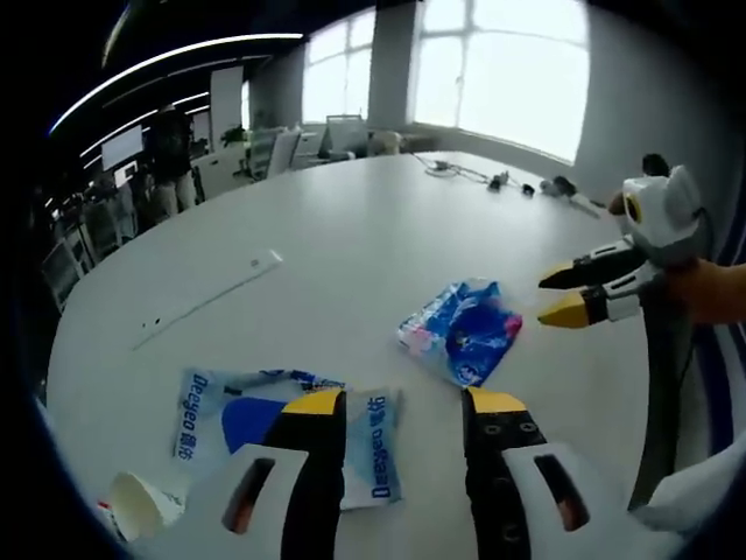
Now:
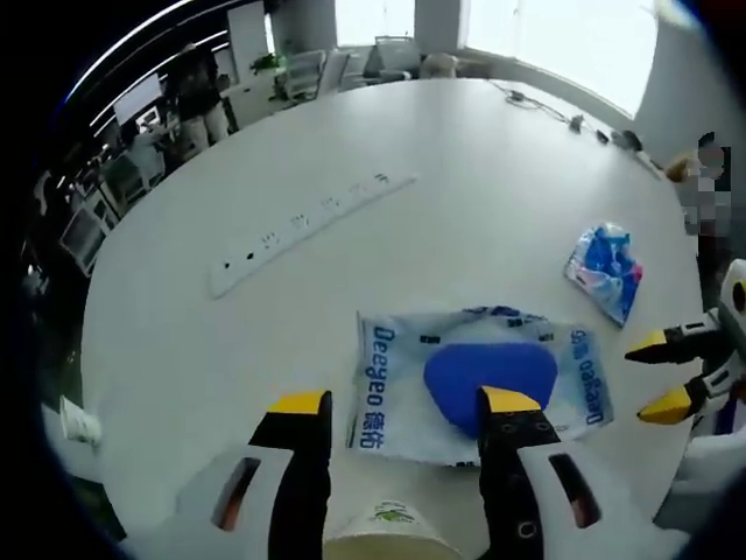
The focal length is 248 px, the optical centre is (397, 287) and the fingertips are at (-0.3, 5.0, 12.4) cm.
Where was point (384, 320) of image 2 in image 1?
[202, 371]
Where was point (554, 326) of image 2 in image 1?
[350, 392]
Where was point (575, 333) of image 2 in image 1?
[374, 399]
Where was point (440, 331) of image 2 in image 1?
[241, 386]
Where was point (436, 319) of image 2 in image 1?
[237, 375]
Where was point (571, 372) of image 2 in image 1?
[363, 439]
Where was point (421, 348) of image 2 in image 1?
[224, 397]
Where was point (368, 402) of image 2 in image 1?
[184, 425]
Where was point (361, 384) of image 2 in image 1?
[180, 411]
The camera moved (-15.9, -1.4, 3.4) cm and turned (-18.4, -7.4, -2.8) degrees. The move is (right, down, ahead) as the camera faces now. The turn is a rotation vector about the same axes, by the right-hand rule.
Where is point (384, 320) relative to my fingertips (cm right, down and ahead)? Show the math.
In image 1: (202, 371)
Lens distortion: too large to triangulate
Estimated depth ≈ 17.9 cm
Right of the camera = (x - centre x) * depth / focal length = (384 - 397) * 17.9 / 248 = -0.9 cm
Down from the camera = (y - centre y) * depth / focal length = (320 - 287) * 17.9 / 248 = 2.4 cm
Offset = (right, down, depth) - fingertips = (-0.9, 2.4, 17.9) - (-0.3, 5.0, 12.4) = (-0.6, -2.6, 5.5) cm
Between the fingers? no
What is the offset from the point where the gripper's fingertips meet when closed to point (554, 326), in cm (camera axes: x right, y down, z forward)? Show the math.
In image 1: (350, 392)
Lens distortion: too large to triangulate
Estimated depth ≈ 19.2 cm
Right of the camera ≈ 14.3 cm
Down from the camera ≈ 3.5 cm
Offset = (right, down, depth) - fingertips = (14.3, 3.5, 19.2) - (-0.3, 5.0, 12.4) = (14.6, -1.5, 6.8) cm
Between the fingers? no
